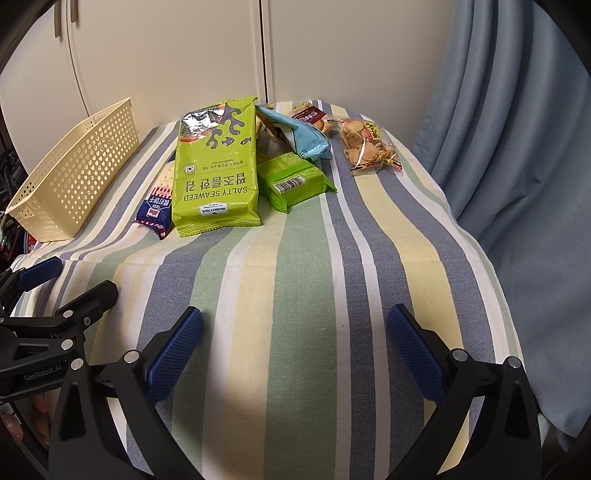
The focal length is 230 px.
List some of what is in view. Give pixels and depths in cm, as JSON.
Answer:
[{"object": "green barcode pack", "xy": [296, 179], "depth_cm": 21.5}]

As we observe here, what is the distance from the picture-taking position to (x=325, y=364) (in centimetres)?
9.9

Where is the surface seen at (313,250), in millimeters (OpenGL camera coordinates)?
(12, -3, -143)

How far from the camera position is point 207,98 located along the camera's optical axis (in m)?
0.387

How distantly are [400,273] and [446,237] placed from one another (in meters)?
0.063

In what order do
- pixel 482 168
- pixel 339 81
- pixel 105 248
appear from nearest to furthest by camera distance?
pixel 105 248 → pixel 482 168 → pixel 339 81

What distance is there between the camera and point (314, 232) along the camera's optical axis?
0.554 ft

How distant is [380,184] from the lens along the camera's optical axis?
246 millimetres

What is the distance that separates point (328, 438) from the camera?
77mm

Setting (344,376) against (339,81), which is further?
(339,81)

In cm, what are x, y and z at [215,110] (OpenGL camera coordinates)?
(-8.1, 13.7, -19.4)

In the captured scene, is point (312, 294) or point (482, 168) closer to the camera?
point (312, 294)

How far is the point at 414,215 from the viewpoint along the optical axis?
186 mm

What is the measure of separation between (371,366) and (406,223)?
0.124 metres

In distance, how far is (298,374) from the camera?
0.096m

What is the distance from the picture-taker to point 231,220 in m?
0.195

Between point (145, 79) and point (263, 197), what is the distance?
428 millimetres

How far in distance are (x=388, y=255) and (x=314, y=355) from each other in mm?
77
